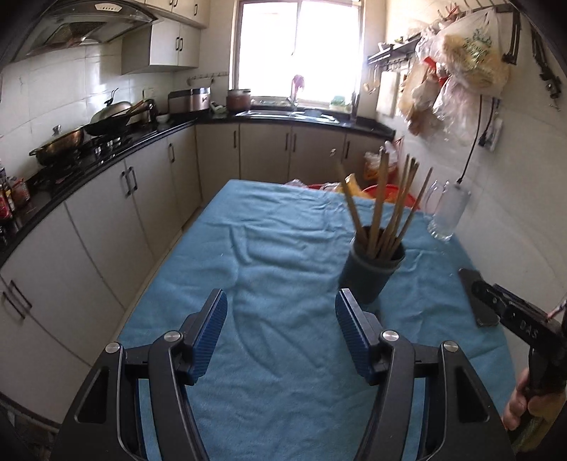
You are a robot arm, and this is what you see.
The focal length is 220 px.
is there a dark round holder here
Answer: yes
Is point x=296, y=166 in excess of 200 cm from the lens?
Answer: no
